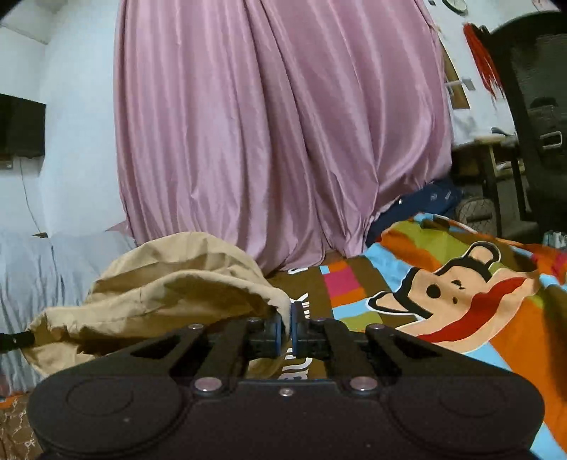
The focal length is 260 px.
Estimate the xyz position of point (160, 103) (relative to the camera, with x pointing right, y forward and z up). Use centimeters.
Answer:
(-60.0, 102.3, 66.7)

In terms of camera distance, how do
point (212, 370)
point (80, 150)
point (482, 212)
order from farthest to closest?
point (80, 150)
point (482, 212)
point (212, 370)

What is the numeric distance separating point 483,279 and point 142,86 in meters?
1.513

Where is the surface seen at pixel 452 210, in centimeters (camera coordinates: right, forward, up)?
(61.9, 85.2, 12.8)

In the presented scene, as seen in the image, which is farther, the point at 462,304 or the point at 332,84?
the point at 332,84

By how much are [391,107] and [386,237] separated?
66.1cm

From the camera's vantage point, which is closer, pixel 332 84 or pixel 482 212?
pixel 482 212

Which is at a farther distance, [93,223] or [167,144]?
[93,223]

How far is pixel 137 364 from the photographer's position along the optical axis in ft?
0.191

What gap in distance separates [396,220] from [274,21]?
1101mm

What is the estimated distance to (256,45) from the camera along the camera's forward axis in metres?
0.966

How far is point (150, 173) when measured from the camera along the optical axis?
1.068 meters

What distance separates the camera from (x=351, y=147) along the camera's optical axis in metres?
1.094

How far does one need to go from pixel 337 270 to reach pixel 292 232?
0.353m

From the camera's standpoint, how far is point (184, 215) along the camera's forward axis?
41.96 inches

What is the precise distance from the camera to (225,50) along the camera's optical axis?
0.939 m

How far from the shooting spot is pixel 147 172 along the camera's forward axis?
1068mm

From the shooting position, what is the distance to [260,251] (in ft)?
3.218

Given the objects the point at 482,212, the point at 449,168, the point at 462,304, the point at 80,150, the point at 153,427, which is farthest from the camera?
the point at 80,150

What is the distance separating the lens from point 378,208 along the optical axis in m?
1.113

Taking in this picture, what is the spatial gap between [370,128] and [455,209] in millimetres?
519

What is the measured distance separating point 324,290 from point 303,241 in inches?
16.32

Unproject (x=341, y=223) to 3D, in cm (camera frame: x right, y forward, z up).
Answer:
(23.3, 112.8, 9.3)
